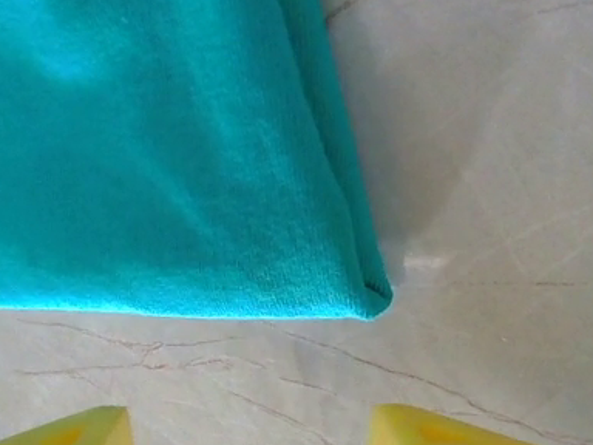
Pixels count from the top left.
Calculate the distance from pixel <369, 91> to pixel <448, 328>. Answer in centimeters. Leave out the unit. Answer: 4.1
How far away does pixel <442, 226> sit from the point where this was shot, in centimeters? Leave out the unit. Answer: 9.5
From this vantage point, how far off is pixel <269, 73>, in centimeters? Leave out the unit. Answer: 8.8
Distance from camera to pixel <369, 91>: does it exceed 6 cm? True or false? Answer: true
